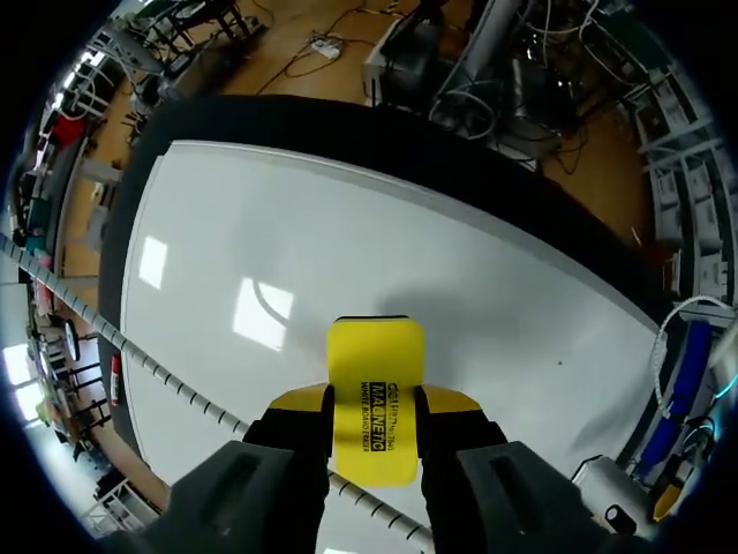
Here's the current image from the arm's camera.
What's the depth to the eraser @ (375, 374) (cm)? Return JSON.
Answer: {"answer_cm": 11.0}
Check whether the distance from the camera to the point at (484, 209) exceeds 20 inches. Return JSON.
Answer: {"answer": false}
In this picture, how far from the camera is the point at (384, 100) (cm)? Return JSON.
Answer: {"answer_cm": 76.5}
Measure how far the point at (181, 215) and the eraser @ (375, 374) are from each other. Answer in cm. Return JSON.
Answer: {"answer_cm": 24.5}
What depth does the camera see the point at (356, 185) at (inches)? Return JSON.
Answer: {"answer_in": 7.3}
